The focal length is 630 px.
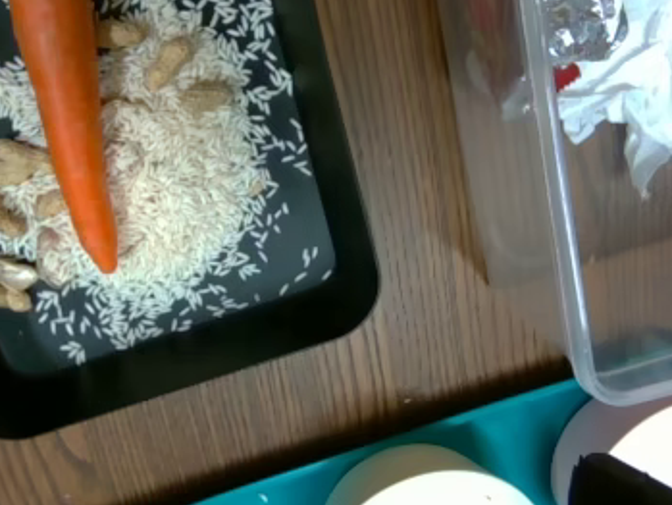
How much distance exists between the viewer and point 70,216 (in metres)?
0.265

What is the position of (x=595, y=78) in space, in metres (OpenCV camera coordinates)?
(0.112, -0.076, 0.283)

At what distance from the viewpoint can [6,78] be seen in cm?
24.8

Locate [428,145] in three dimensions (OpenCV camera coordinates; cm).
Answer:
(4.3, -5.1, 30.5)

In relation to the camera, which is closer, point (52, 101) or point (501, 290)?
point (52, 101)

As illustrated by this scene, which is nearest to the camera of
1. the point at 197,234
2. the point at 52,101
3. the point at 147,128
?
the point at 52,101

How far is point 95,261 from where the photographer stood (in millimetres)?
262

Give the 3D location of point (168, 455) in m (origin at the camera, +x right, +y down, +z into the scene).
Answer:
(-0.087, 0.105, 0.316)

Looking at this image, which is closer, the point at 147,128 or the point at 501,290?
the point at 147,128

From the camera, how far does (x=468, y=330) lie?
337 millimetres

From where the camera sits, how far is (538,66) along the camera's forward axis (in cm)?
20.5

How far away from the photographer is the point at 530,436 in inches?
14.11

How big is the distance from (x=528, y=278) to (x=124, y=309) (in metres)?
0.183

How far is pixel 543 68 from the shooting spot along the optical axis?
0.675 ft

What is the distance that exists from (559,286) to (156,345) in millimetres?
179

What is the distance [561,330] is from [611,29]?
0.121 metres

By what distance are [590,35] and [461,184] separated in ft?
0.281

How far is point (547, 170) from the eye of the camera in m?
0.215

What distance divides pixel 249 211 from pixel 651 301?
0.228m

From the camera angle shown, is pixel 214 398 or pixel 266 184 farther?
pixel 214 398

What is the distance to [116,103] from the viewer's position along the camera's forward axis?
25.4 cm

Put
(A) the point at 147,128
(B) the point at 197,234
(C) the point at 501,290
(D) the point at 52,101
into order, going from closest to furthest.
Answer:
(D) the point at 52,101, (A) the point at 147,128, (B) the point at 197,234, (C) the point at 501,290

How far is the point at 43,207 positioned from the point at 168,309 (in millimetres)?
73
